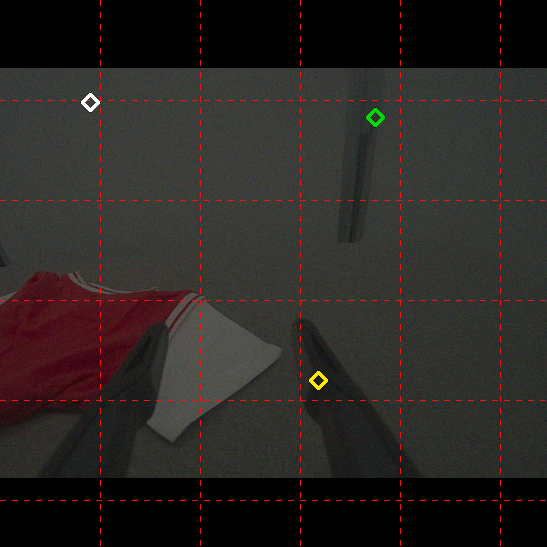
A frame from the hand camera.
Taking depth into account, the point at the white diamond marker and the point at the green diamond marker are 0.62 meters apart.
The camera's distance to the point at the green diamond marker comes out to 0.71 meters.
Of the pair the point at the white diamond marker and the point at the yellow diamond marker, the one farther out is the point at the white diamond marker.
